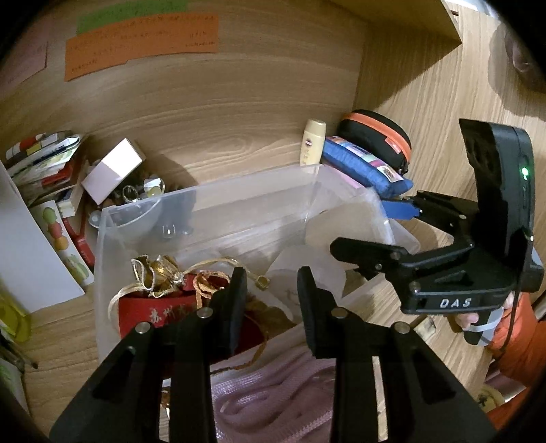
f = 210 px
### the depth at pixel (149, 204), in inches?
7.0 in.

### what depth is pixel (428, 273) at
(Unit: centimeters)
9.3 cm.

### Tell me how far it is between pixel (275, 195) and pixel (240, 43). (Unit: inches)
9.0 in.

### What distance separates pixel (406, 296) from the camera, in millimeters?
88 mm.

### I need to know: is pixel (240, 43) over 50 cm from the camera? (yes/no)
No.

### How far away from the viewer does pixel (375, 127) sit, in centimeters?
32.1 cm.

